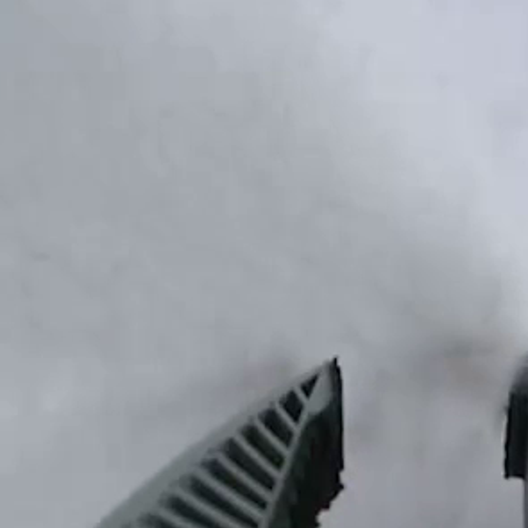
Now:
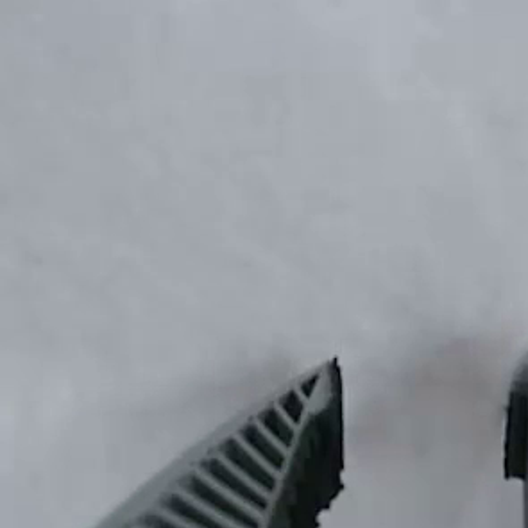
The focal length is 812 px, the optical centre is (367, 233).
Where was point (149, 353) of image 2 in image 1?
[149, 352]
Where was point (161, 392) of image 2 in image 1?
[162, 392]
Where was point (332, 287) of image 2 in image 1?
[333, 287]
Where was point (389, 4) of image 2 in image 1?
[393, 4]
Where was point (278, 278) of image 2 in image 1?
[279, 278]
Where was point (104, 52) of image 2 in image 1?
[106, 51]
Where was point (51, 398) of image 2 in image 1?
[50, 397]
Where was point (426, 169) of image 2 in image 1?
[429, 170]
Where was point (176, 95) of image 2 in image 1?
[178, 94]
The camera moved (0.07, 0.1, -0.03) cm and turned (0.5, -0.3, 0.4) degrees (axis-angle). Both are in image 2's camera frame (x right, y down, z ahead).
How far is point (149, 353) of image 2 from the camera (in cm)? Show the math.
Same point in image 1: (149, 352)
Lens distortion: small
Without the rotation = (149, 352) rotated by (-0.5, 0.3, -0.4) degrees = (154, 361)
Shift in y = 361 - 353 = 8 px, too small to triangulate
Depth by eye ≈ 11.1 cm
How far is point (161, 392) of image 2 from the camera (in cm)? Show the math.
Same point in image 1: (162, 392)
Lens distortion: small
Without the rotation = (162, 392) rotated by (-0.5, 0.3, -0.4) degrees = (167, 401)
Shift in y = 401 - 392 = 9 px, too small to triangulate
Depth by eye ≈ 11.2 cm
